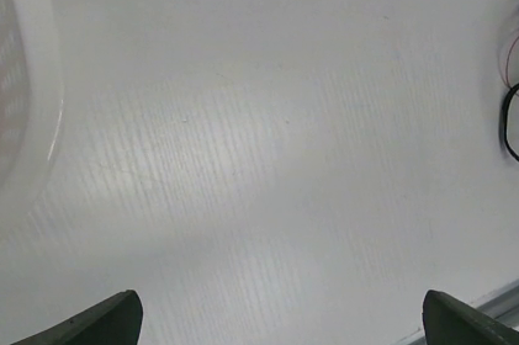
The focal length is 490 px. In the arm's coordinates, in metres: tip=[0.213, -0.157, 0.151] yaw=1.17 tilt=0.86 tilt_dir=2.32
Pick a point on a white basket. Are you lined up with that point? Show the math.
White basket: at (6, 146)
Spot straight below the gripper: (174, 247)
Gap right in the image ≈ -0.077 m
Gap up in the image ≈ 0.051 m
Image right, in the arm's axes = (cos(yaw), sin(yaw)) = (cos(1.17), sin(1.17)) = (0.390, 0.921)
Image up, in the arm's axes = (-sin(yaw), cos(yaw)) = (-0.921, 0.390)
Move = gap right × image right + gap up × image up = -0.077 × (0.390, 0.921) + 0.051 × (-0.921, 0.390) = (-0.077, -0.051) m
Goal = tip + move = (0.213, -0.157) + (-0.077, -0.051) = (0.136, -0.208) m
Length of the move = √((-0.077)² + (-0.051)²) = 0.092 m
Lined up (within 0.02 m)? 0.092 ≥ 0.02, so no
